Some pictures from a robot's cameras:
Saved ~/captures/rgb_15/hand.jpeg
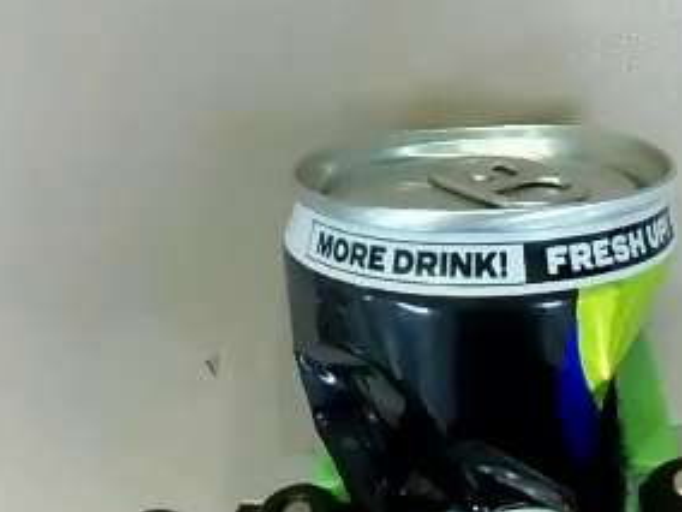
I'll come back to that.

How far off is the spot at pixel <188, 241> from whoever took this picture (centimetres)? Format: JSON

{"estimate_cm": 15.5}

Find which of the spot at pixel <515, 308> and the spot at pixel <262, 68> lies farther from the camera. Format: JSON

{"estimate": "spot at pixel <262, 68>"}

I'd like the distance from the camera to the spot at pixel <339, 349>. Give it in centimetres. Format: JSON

{"estimate_cm": 11.0}

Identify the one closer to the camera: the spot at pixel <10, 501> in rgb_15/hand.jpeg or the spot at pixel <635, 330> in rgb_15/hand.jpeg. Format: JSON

{"estimate": "spot at pixel <635, 330> in rgb_15/hand.jpeg"}

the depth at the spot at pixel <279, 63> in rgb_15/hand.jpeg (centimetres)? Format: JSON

{"estimate_cm": 14.2}

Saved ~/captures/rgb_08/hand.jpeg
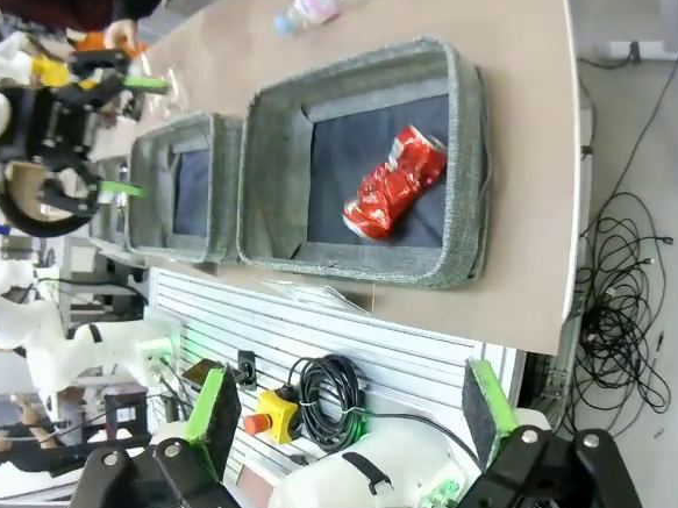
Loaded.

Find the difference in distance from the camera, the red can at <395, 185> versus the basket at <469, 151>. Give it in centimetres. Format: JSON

{"estimate_cm": 6.8}

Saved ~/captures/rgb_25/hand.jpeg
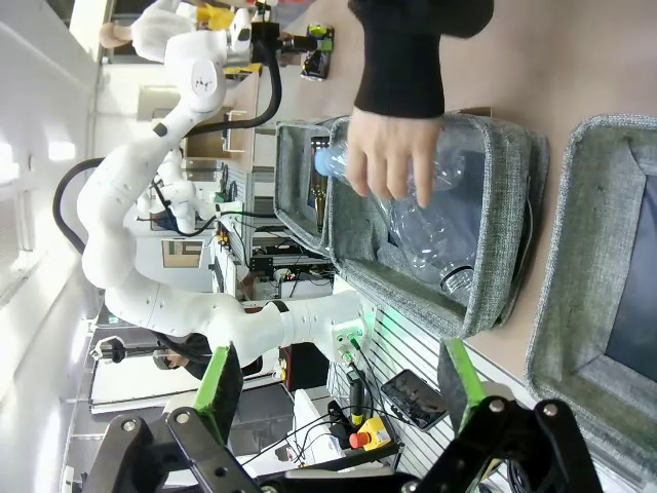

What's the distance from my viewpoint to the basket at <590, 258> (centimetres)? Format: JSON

{"estimate_cm": 26.7}

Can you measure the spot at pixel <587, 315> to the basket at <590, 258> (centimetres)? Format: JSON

{"estimate_cm": 5.3}

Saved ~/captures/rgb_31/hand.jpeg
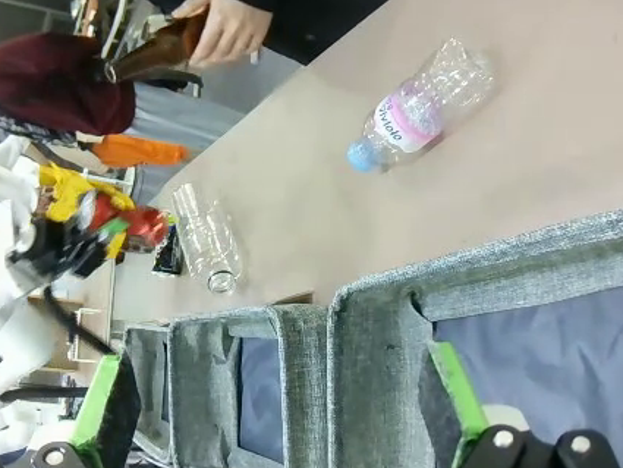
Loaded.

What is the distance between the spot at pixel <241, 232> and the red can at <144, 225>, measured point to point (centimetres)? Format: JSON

{"estimate_cm": 15.0}

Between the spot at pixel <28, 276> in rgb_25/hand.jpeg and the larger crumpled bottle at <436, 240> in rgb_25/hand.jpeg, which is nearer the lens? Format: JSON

{"estimate": "larger crumpled bottle at <436, 240> in rgb_25/hand.jpeg"}

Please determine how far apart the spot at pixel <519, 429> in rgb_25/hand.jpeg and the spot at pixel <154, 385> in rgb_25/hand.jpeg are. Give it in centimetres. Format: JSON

{"estimate_cm": 390.1}

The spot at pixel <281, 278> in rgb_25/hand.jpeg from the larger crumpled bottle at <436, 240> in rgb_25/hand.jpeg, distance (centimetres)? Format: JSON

{"estimate_cm": 202.5}

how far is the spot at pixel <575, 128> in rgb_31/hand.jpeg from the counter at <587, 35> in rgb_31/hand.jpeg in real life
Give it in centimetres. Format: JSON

{"estimate_cm": 7.3}

